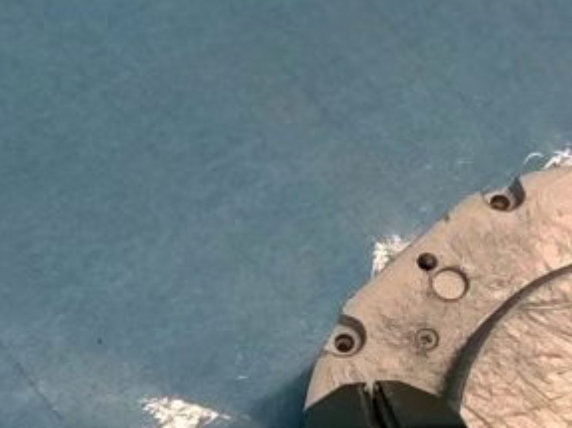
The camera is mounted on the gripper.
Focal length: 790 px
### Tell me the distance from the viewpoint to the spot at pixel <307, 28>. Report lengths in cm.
19.0 cm

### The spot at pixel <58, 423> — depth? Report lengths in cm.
13.2 cm

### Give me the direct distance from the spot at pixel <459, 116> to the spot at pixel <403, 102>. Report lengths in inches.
0.5 in

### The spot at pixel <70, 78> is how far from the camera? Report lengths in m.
0.171 m

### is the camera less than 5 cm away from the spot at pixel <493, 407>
no

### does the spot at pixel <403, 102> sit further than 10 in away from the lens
no

